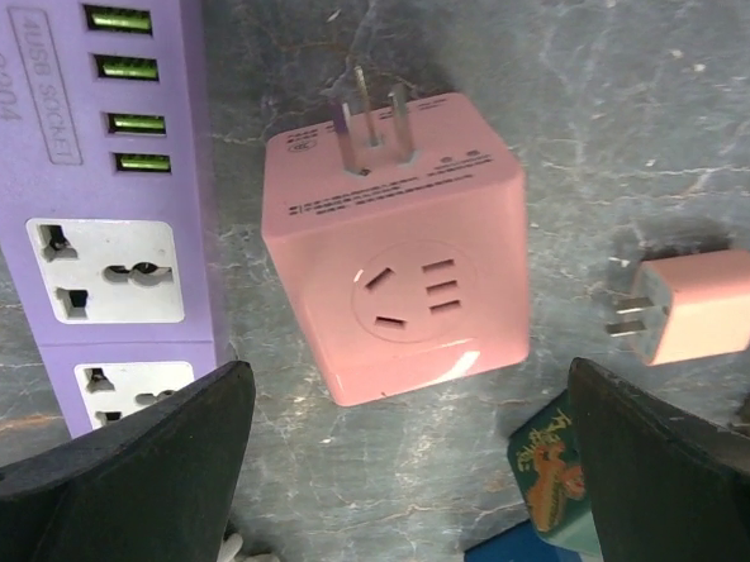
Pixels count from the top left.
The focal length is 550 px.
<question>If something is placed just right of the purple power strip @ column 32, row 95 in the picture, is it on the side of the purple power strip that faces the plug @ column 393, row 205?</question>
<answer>yes</answer>
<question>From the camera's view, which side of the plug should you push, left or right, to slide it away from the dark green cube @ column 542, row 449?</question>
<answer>right</answer>
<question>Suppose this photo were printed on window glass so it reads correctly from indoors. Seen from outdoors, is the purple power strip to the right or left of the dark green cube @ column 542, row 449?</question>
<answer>right</answer>
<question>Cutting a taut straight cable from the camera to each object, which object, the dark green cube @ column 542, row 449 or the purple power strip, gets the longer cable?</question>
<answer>the dark green cube</answer>
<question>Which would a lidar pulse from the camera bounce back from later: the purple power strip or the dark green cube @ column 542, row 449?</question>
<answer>the dark green cube</answer>
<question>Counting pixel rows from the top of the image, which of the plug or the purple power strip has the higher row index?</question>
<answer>the plug</answer>
